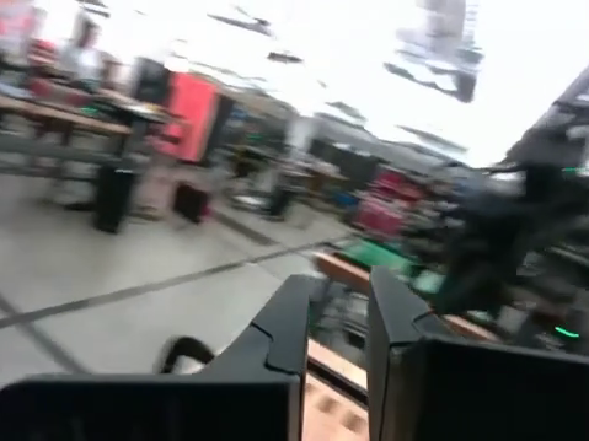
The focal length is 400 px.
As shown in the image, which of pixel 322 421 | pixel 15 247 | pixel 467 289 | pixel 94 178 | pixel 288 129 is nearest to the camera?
pixel 322 421

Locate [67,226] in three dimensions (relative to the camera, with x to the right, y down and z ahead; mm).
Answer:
(-1785, 48, 3013)

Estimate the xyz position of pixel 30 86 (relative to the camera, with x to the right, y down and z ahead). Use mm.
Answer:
(-1963, -996, 2834)

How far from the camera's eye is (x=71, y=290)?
7.320 ft

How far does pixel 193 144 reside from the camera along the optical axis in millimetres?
5059

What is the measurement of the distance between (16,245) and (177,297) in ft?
3.544

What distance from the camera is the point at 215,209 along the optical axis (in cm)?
530.6

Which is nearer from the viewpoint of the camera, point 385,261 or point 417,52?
point 385,261

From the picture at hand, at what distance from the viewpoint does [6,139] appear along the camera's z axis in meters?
2.763

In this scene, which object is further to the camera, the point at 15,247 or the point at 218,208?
the point at 218,208

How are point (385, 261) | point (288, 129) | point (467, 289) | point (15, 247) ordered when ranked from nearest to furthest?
point (467, 289) < point (385, 261) < point (15, 247) < point (288, 129)

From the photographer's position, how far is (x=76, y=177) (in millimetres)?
3547

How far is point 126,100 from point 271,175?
212.4 centimetres

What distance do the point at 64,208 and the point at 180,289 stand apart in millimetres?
1417

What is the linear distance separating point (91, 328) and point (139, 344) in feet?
0.841

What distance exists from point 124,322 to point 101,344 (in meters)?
0.267

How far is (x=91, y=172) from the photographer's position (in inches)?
144.46

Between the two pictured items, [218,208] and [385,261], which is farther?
[218,208]

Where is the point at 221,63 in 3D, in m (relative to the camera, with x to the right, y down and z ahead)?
(-0.901, -1.941, 4.876)

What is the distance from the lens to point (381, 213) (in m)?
2.031

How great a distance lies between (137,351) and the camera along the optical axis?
1.962 meters

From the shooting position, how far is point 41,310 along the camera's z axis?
194.8 centimetres

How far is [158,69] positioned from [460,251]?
4205mm
